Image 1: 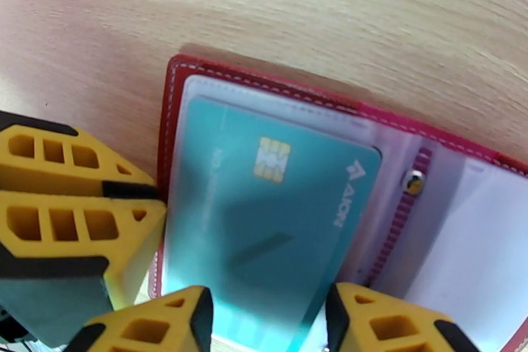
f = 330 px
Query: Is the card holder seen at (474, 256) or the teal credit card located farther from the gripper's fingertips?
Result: The card holder
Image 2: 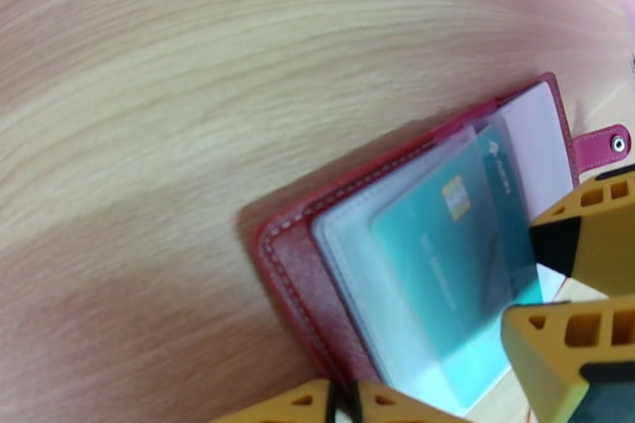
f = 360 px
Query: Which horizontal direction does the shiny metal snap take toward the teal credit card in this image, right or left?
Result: Left
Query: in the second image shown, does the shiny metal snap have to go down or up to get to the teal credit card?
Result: Down
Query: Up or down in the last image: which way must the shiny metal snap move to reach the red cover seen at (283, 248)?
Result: Down
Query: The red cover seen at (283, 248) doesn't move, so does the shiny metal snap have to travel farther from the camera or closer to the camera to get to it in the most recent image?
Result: Closer
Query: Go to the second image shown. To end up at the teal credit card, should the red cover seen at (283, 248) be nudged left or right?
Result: Right
